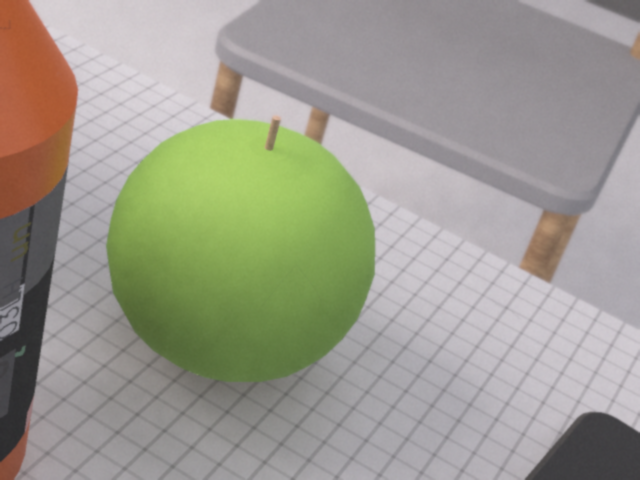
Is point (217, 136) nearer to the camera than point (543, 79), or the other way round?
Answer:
point (217, 136)
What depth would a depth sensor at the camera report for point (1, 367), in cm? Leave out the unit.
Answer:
28.4
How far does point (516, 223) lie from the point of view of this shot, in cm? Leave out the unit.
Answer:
202.5
